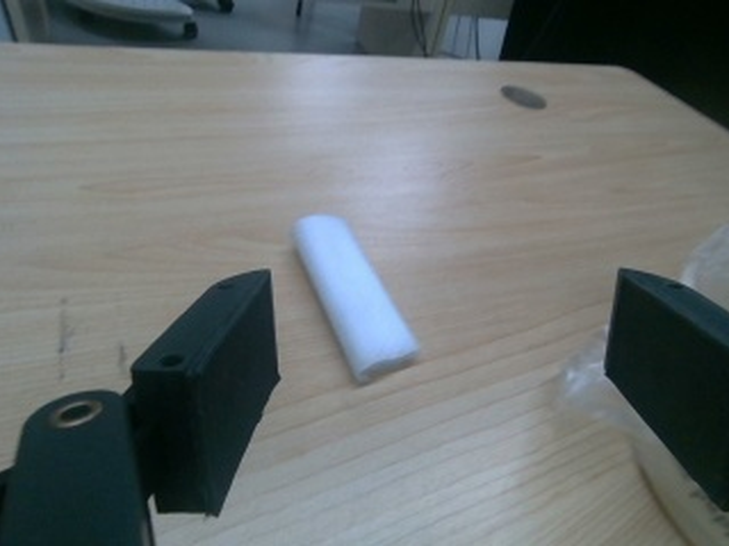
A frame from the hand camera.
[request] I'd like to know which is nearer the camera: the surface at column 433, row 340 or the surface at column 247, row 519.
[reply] surface at column 247, row 519
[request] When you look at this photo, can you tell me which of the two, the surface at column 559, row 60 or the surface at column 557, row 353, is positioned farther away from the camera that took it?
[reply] surface at column 559, row 60
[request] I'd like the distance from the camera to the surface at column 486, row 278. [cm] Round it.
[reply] 28
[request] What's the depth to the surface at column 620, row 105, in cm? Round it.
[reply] 53
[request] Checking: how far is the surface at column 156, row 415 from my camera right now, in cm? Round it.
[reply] 7
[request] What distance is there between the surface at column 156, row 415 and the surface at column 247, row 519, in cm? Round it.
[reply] 12
